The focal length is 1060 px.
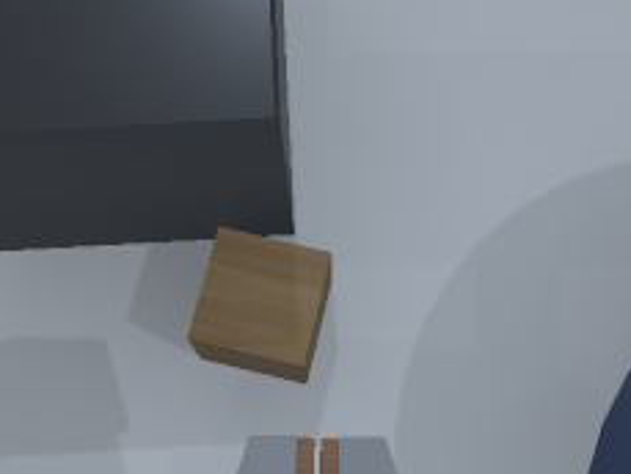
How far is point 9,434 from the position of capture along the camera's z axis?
0.193 m

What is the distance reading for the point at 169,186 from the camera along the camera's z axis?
171 mm

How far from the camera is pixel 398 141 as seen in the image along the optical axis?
0.208m

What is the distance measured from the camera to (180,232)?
0.197 meters

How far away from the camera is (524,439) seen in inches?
7.54

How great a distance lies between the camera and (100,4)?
0.504 ft

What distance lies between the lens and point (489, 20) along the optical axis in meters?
0.215

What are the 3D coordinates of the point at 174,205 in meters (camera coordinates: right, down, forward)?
(-0.024, -0.005, 0.181)

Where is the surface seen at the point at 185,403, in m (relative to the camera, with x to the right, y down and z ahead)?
(-0.024, 0.030, 0.194)

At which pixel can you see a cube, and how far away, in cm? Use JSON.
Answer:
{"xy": [263, 304], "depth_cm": 17.9}

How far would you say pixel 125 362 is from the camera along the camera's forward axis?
197 mm
